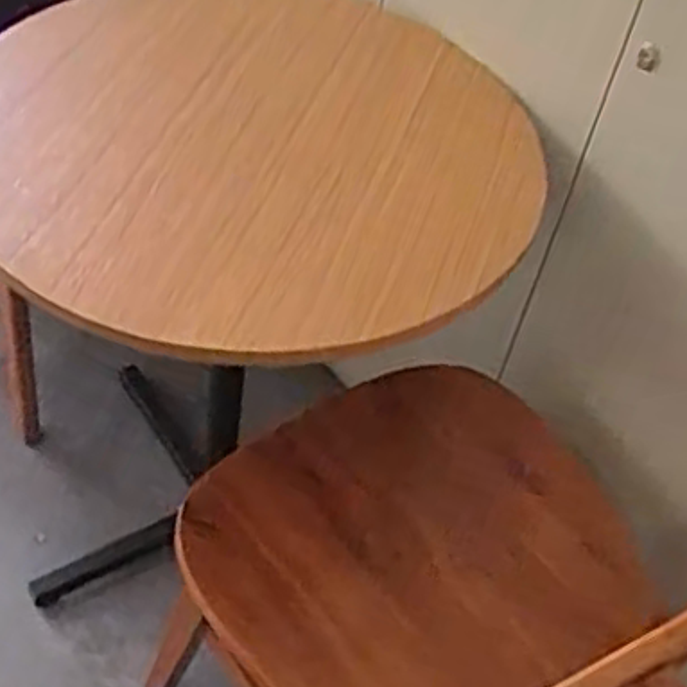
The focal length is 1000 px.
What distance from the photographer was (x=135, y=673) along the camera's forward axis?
4.258 feet

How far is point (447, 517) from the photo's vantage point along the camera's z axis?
106.8 centimetres

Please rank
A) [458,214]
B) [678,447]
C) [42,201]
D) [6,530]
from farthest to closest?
[6,530]
[678,447]
[458,214]
[42,201]

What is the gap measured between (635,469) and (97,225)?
25.03 inches

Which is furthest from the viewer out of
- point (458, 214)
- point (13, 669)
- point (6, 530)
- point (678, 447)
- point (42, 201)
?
point (6, 530)

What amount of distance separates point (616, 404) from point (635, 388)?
3.0 cm

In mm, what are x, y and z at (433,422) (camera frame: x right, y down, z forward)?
(100, 89, 1132)

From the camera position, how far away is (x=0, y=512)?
58.01 inches

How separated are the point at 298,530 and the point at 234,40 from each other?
553 millimetres

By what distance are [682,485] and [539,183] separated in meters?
0.358

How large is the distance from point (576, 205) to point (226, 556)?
523 millimetres

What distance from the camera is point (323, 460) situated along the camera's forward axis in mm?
1101

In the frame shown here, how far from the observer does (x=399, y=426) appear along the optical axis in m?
1.133

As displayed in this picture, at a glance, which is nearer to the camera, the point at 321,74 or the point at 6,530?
the point at 321,74

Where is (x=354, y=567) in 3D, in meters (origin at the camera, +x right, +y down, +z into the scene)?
(0.010, 0.230, 1.027)

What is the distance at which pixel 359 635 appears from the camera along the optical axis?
0.972 metres

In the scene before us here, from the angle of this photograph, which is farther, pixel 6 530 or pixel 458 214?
pixel 6 530

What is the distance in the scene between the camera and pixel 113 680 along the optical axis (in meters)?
1.291

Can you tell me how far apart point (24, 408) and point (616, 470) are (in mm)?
958

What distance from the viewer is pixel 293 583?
100.9cm

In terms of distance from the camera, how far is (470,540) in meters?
1.051

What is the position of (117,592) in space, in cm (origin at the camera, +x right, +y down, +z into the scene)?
(-30.6, 33.7, 133.4)

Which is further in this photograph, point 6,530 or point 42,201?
point 6,530
